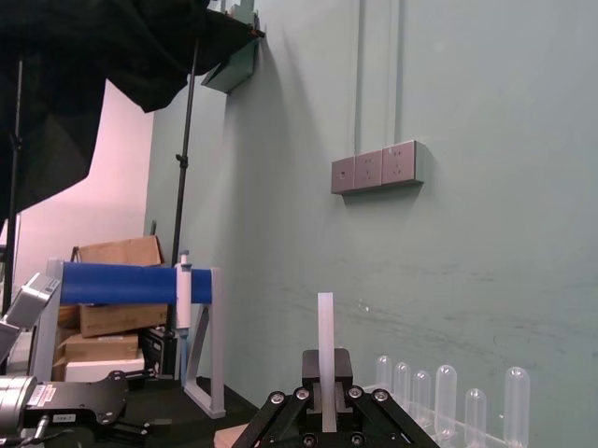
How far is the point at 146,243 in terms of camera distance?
1759mm

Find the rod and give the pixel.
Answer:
[326,322]

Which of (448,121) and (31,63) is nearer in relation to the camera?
(448,121)

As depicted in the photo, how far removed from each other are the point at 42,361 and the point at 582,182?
0.853m

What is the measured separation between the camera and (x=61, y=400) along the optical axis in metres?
0.393

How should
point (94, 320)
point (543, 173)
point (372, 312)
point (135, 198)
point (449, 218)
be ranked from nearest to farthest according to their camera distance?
point (543, 173), point (449, 218), point (372, 312), point (94, 320), point (135, 198)

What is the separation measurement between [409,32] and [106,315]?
1.646 m

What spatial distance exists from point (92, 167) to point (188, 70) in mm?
1424

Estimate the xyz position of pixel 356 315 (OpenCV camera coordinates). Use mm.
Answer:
(132, 212, 905)

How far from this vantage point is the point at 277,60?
1302 millimetres

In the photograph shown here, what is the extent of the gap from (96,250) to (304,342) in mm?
1161

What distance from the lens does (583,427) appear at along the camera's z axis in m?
0.532

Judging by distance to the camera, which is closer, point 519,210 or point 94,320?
point 519,210

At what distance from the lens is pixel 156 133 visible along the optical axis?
249.1 cm

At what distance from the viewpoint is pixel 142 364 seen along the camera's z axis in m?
1.570

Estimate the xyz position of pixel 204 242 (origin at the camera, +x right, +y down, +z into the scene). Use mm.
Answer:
(-449, 56, 1676)

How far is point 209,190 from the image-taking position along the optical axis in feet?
5.507

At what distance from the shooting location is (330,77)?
1.064 metres
